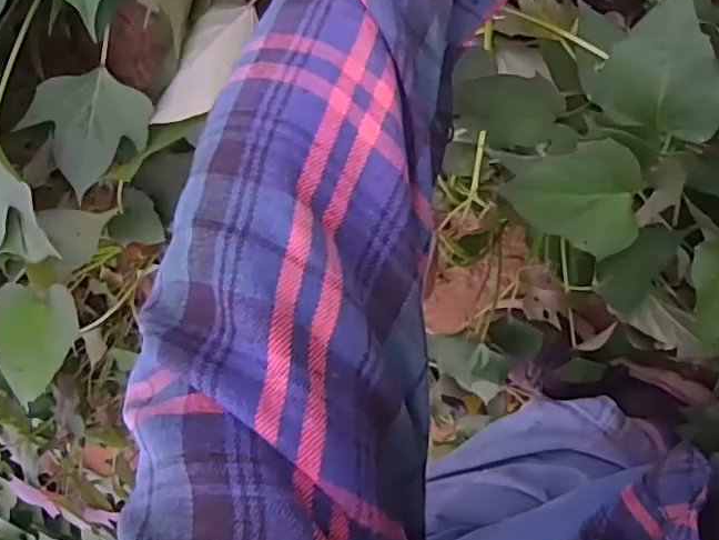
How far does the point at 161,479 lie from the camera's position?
0.184 m

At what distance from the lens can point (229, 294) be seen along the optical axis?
200mm

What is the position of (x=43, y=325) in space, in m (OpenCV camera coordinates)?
(-0.223, 0.037, 0.444)

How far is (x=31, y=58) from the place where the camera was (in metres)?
0.568

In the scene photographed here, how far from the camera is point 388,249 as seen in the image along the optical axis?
9.04 inches

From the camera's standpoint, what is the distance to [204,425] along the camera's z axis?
18.6cm

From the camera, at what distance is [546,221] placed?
0.290 meters

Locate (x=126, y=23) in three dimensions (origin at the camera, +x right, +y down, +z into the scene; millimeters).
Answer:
(-248, -252, 653)

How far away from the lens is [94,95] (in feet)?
1.414

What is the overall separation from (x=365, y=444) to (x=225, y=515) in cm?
4.8

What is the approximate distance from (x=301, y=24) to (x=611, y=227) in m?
0.155

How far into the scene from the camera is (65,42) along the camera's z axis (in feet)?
1.960

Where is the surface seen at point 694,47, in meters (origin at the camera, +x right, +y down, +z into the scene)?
(0.138, -0.096, 0.254)

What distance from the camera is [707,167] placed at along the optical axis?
0.340m
